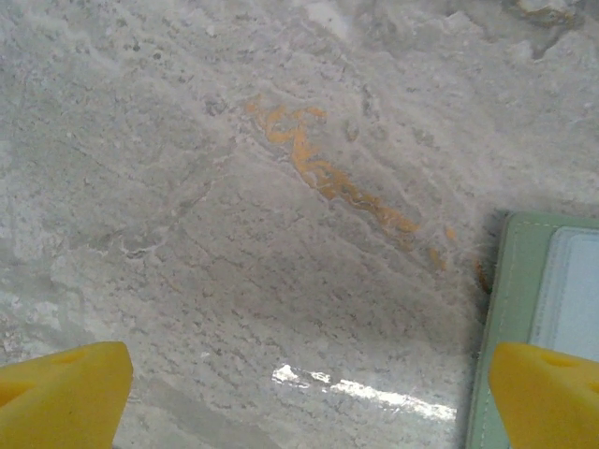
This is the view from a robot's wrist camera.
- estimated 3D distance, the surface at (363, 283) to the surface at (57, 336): 4.6 inches
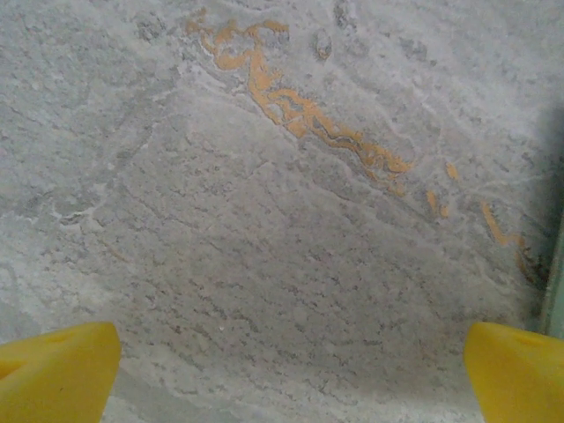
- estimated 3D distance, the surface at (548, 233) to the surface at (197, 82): 4.1 inches
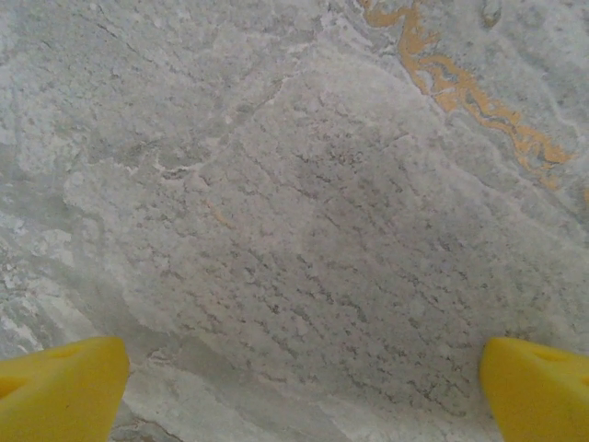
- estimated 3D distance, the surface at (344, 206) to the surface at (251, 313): 1.5 inches
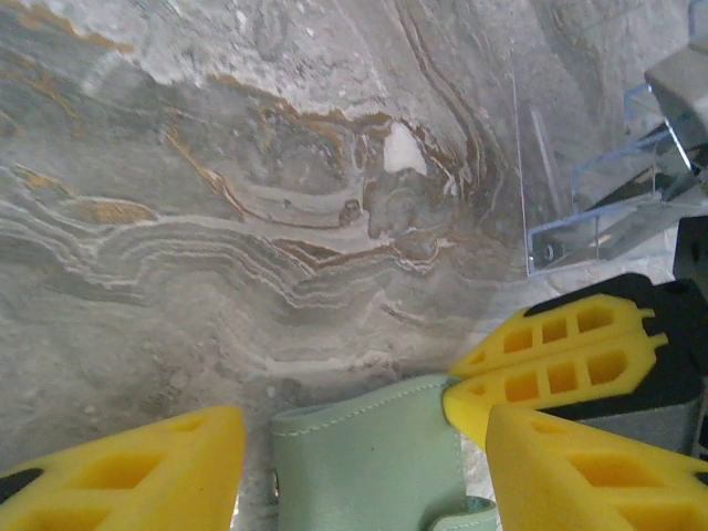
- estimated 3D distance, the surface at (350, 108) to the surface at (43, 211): 3.4 inches
